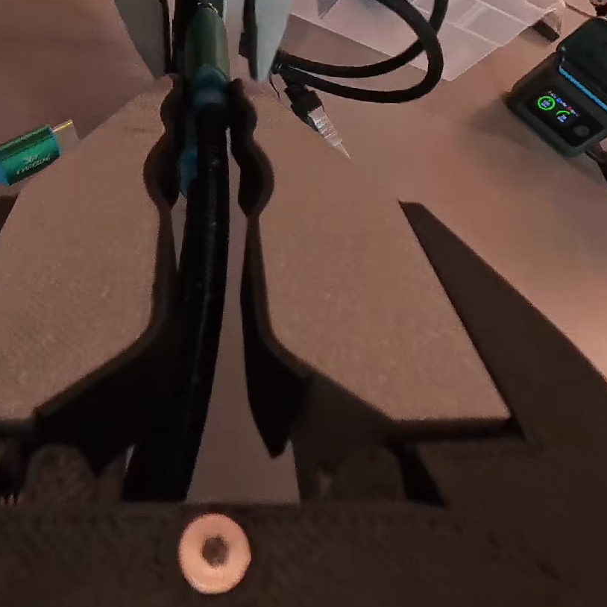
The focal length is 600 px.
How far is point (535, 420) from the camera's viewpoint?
0.075m

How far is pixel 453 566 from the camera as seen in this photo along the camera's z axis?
0.194 feet

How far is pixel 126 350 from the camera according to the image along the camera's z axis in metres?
0.072

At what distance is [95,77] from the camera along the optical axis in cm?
29.4

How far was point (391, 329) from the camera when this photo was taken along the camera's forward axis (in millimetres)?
80

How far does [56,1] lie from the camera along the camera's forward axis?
29.9 centimetres

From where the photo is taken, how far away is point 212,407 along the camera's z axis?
26.7 cm
